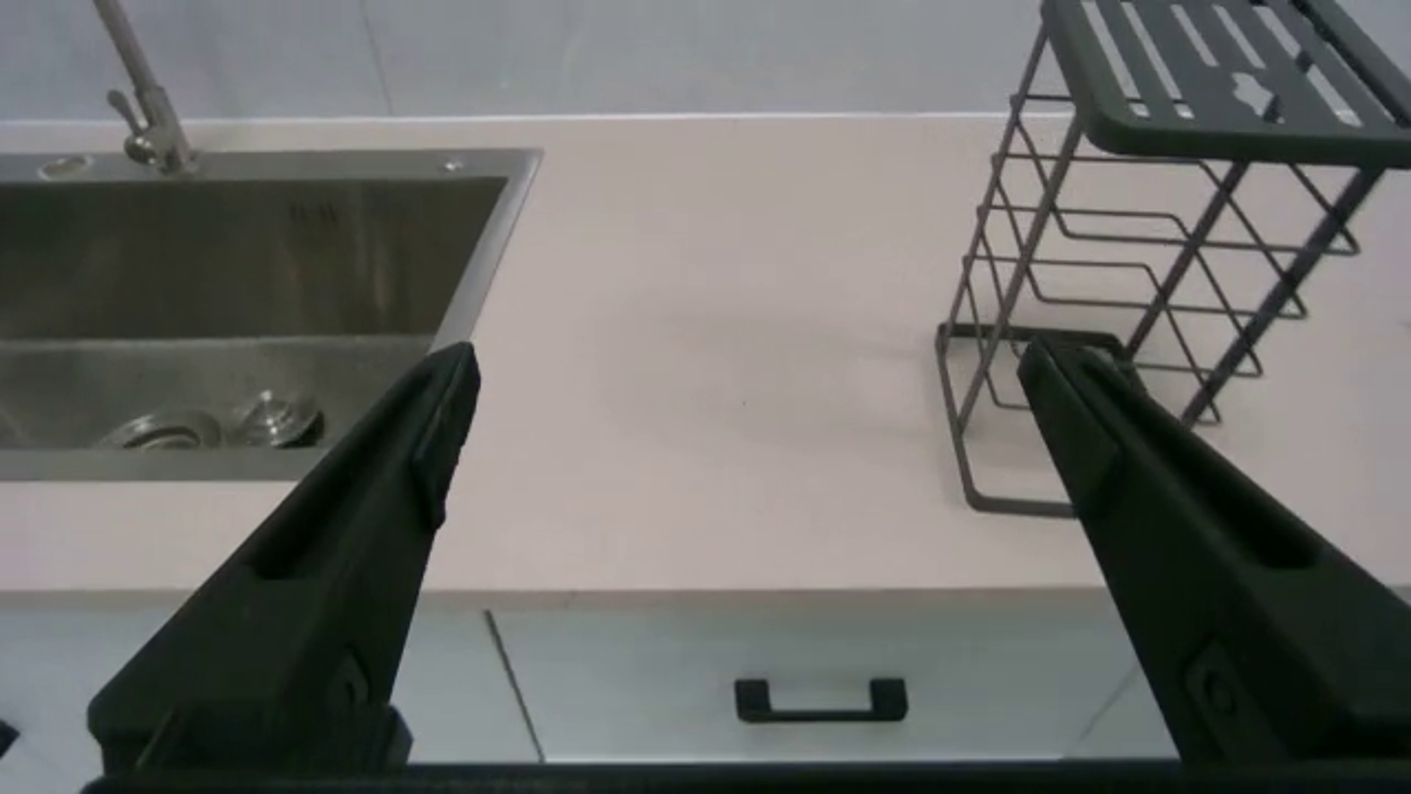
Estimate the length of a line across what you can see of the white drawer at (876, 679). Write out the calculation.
Physical size ≈ 33.7 cm
Edge pixels: (522, 685), (1122, 676)
Size in pixels = √((1122 − 522)² + (685 − 676)²) = 600 px
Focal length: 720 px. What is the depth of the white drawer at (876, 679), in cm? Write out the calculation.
Distance from the camera = focal length × physical size / size in pixels = 720 × 33.7 / 600 = 40.4 cm
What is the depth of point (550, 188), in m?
0.642
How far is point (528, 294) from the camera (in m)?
0.517
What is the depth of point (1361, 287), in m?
0.505
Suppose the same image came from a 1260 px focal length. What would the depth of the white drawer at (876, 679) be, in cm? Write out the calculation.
Distance from the camera = focal length × physical size / size in pixels = 1260 × 33.7 / 600 = 70.8 cm
